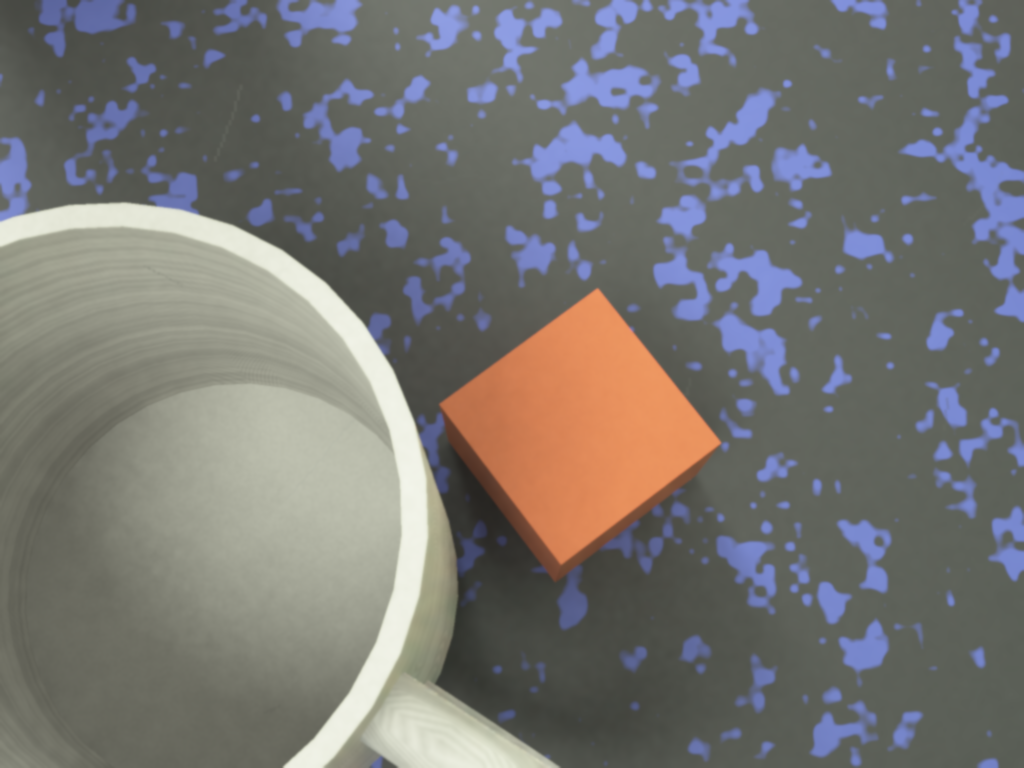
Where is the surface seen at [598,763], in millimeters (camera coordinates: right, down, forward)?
(15, 66, 251)

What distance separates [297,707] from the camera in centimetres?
24.9

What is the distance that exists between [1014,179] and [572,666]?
0.12 meters

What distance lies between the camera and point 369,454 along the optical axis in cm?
25.9

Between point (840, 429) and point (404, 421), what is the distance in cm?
11.8

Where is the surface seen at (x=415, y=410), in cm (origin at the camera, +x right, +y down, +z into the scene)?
(-1.8, 0.5, 26.5)

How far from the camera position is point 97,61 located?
0.28 m

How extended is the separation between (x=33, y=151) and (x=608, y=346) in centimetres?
12.2

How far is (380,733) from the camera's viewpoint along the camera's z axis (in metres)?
0.18

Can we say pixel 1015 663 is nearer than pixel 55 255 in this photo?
No

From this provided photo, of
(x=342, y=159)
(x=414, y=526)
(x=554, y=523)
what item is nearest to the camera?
(x=414, y=526)

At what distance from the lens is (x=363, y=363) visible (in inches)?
6.81

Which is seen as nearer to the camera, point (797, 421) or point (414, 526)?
point (414, 526)

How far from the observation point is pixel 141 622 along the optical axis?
253 millimetres

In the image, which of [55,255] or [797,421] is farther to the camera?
[797,421]

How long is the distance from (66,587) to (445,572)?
8.1 cm

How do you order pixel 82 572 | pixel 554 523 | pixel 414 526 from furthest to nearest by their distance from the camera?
pixel 82 572, pixel 554 523, pixel 414 526

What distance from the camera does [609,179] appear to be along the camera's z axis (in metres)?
0.28

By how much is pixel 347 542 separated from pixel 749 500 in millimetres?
73

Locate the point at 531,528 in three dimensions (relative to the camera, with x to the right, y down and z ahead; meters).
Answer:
(0.003, 0.023, 0.231)

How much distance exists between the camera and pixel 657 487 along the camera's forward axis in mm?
229

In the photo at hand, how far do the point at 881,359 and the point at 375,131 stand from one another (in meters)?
0.10

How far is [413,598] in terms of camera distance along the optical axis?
0.17 m
